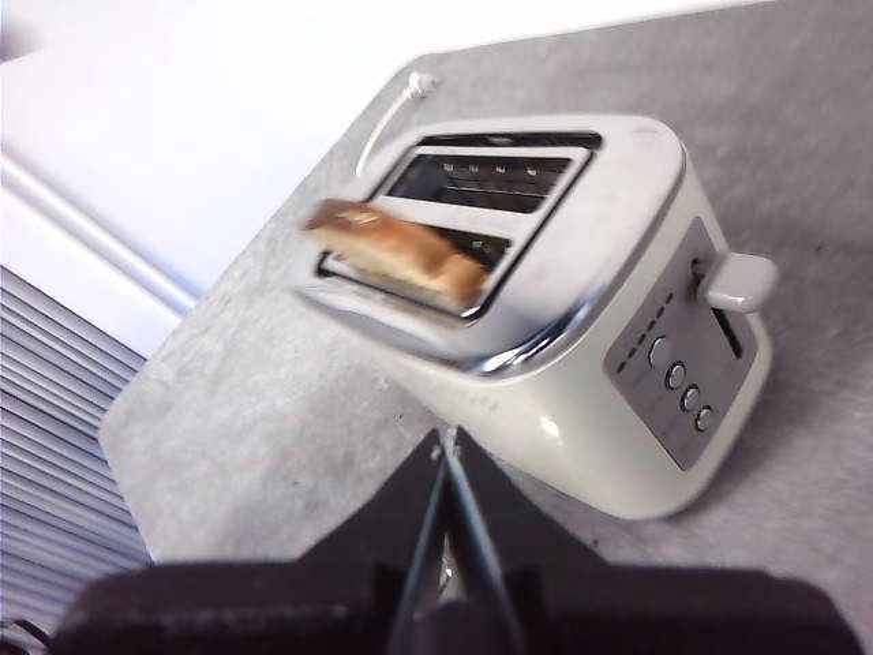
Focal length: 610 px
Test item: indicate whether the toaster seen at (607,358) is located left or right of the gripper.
right

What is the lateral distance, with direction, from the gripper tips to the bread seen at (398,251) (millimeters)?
left by 24 mm

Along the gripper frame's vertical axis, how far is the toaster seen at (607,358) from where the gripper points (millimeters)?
down by 32 mm

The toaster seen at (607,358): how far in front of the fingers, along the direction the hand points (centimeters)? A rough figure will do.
approximately 13 cm

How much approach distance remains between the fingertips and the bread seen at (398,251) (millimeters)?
approximately 190 mm

